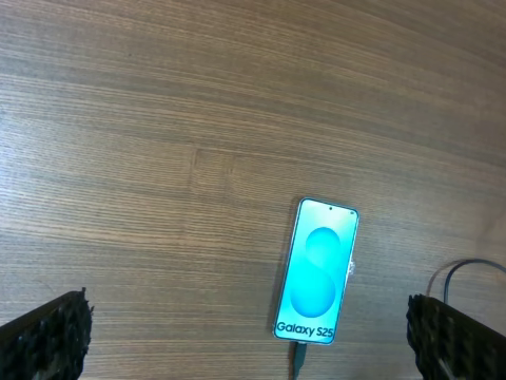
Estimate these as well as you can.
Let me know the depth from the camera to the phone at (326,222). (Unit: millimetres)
361
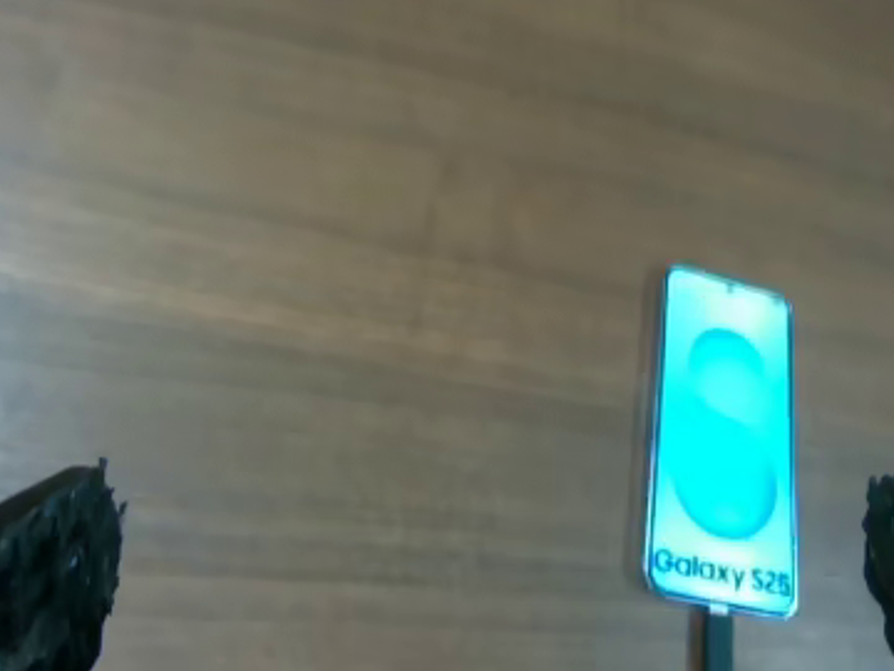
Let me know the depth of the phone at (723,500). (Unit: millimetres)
343
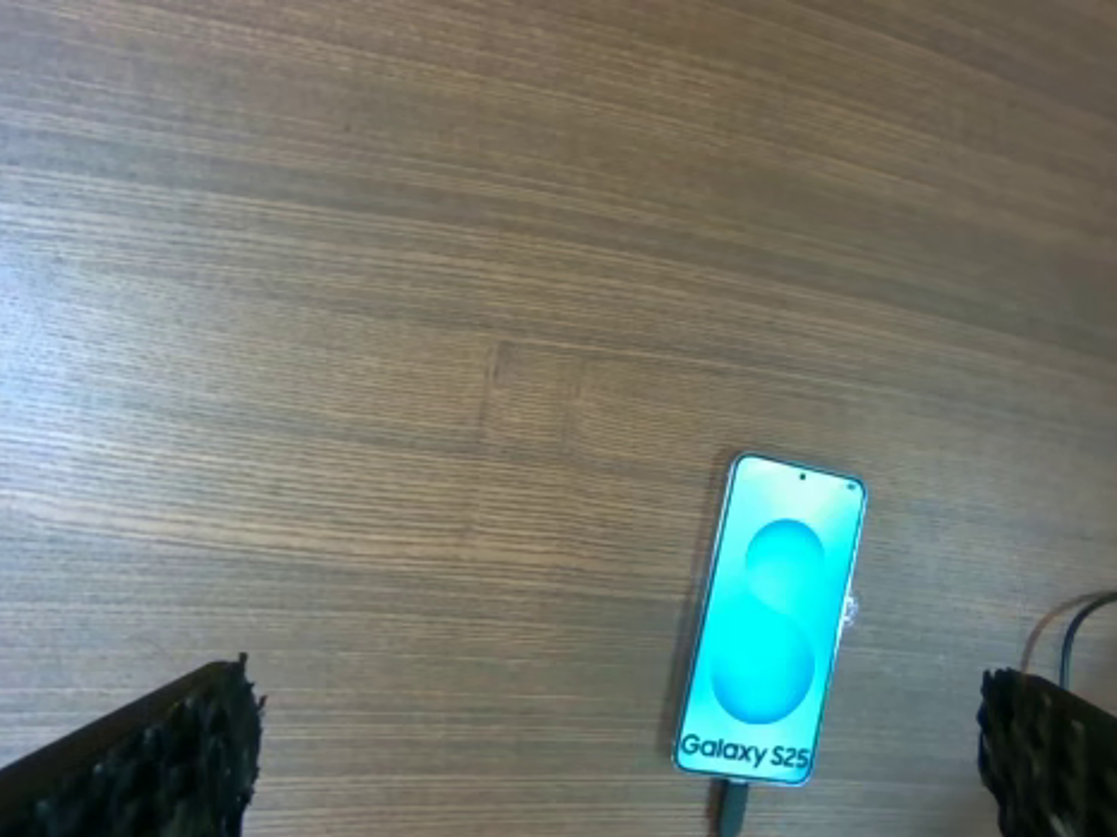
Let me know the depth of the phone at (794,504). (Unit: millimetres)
362
